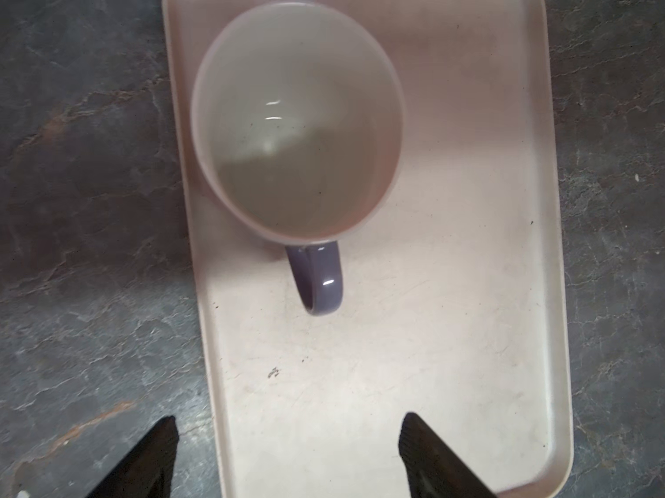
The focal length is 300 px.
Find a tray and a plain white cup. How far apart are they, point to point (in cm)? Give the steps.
Tray: pixel (443, 340), depth ≈ 22.5 cm
Plain white cup: pixel (296, 175), depth ≈ 19.6 cm
Difference across the image ≈ 15.7 cm
Depth difference = 22.5 − 19.6 = 2.9 cm
Straight-line distance = √(difference across the image² + depth difference²) = √(15.7² + 2.9²) = 16.0 cm
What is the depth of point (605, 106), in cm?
24.7
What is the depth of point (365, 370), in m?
0.216
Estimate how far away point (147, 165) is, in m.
0.190
